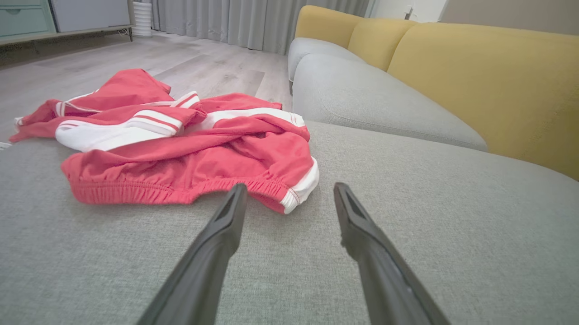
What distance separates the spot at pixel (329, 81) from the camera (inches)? 32.1 in
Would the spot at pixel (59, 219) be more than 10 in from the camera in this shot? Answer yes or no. no
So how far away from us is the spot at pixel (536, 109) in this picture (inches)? 23.3 in
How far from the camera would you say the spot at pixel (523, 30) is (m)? 0.705 m
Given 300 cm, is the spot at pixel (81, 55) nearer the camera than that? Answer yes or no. yes
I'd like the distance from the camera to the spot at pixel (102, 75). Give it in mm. 1391 mm
